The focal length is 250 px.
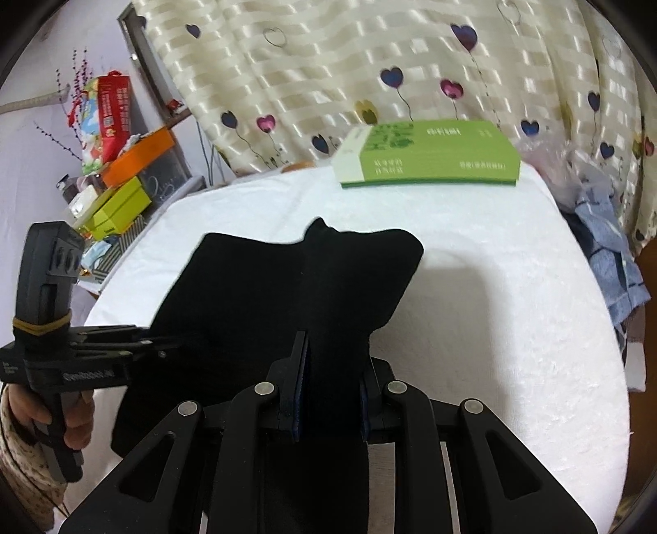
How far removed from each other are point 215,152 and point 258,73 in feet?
1.137

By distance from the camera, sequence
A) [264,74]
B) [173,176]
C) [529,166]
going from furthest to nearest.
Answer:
1. [173,176]
2. [264,74]
3. [529,166]

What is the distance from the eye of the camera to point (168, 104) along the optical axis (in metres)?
0.554

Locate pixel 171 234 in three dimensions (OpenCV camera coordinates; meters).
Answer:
(-0.292, -0.078, 0.407)

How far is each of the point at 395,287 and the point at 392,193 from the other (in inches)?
7.36

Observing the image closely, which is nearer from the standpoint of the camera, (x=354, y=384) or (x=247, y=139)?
(x=354, y=384)

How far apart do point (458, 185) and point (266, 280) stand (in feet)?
0.795

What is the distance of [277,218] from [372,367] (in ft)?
0.861

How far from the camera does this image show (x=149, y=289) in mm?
306

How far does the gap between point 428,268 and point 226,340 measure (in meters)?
0.163

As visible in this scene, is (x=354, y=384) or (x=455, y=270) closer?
(x=354, y=384)

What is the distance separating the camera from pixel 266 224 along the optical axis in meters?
0.315

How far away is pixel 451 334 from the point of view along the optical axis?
15.3 cm

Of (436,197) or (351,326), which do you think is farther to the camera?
(436,197)

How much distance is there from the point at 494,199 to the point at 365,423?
0.890 feet

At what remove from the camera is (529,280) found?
0.155 meters

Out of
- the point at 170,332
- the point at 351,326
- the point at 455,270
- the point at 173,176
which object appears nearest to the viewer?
the point at 351,326

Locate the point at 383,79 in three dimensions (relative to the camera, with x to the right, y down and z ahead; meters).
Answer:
(0.106, -0.365, 0.357)

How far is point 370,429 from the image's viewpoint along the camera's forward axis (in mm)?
65

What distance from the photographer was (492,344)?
0.138 meters

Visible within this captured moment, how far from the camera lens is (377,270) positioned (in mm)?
143

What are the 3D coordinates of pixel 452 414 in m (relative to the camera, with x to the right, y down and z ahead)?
(0.041, 0.045, 0.065)

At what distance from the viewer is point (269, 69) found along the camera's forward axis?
345 mm
